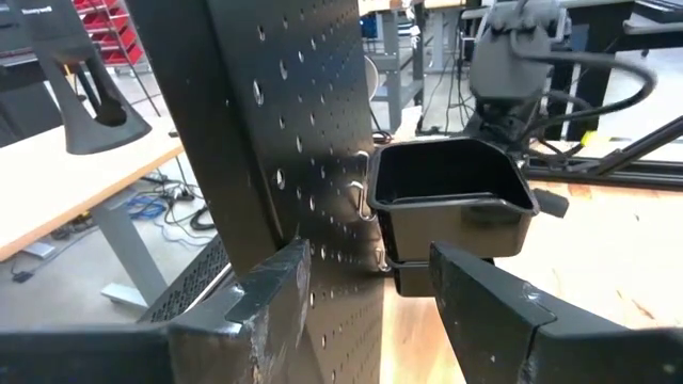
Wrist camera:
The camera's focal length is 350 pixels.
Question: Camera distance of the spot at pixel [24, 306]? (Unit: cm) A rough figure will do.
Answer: It's roughly 170cm from the lens.

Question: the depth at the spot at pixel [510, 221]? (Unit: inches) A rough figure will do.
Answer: Approximately 9in.

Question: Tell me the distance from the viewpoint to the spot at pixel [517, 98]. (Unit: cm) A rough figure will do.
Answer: Around 29cm.

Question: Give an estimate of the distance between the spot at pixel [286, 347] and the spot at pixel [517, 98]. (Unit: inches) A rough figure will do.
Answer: ~11in

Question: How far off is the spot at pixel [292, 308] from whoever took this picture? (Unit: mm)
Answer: Roughly 78mm.

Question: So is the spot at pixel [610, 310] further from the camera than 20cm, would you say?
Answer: yes

